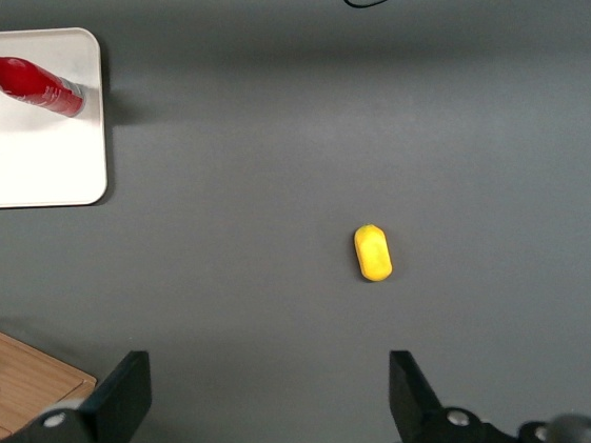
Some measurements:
Operator: How wide must the gripper open to fit around the yellow lemon, in inches? Just the number.
Robot: 1.9
Operator: How long is the yellow lemon, measured along its longest visible side, in inches? Just the number.
Robot: 3.3
Operator: If I drew a straight line from the coke bottle at pixel (22, 77) to the cream-pink tray at pixel (12, 156), how long would it be, in inches? Just the number.
Robot: 7.6
